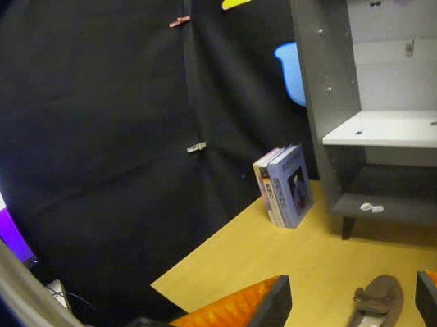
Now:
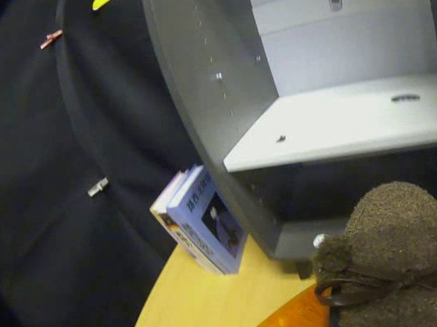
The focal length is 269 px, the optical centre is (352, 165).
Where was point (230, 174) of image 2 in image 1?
[324, 146]
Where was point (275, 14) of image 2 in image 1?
[367, 52]
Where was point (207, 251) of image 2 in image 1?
[282, 203]
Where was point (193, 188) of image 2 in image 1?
[289, 157]
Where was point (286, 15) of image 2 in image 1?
[375, 54]
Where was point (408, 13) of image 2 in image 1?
out of view
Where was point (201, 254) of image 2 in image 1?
[276, 206]
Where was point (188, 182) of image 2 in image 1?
[287, 152]
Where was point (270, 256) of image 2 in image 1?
[329, 211]
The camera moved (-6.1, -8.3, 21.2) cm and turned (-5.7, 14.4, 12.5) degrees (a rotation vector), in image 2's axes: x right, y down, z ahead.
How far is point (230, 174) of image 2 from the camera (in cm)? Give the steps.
Same point in image 1: (324, 146)
Lens distortion: too large to triangulate
Depth by eye ≈ 32.6 cm
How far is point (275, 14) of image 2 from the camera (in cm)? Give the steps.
Same point in image 1: (367, 52)
Lens distortion: too large to triangulate
Depth by eye ≈ 41.9 cm
